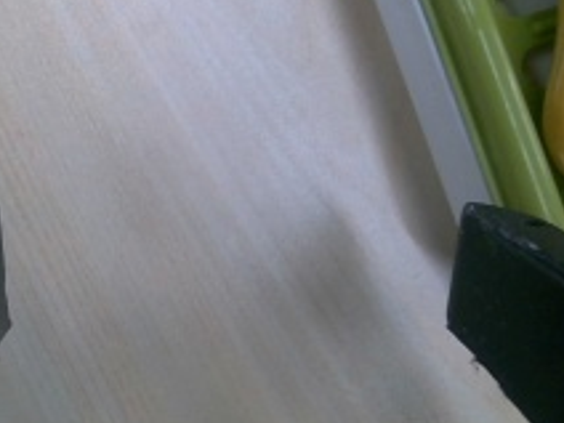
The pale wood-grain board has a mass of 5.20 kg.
(1) Depth of point (400, 99) from the viewer? Roughly is fine.
Solution: 15 centimeters
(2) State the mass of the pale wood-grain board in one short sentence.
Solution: The pale wood-grain board has a mass of 5.20 kg.
(3) Can you tell how far point (336, 150) is from the camera? Roughly is fine.
Solution: 14 centimeters
(4) Range to the point at pixel (469, 38)? Roughly is fine.
Solution: 11 centimeters
(5) Find the real distance, not the image one, between point (283, 17) and the point at pixel (469, 38). Roughly is fine.
Solution: 5 centimeters
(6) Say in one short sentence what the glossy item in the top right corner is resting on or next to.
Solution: The glossy green item is next to a pale wood-grain surface.
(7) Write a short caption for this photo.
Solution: Pale wood-grain surface beside a green-rimmed object
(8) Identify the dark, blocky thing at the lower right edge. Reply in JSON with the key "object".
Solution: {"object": "gripper finger"}
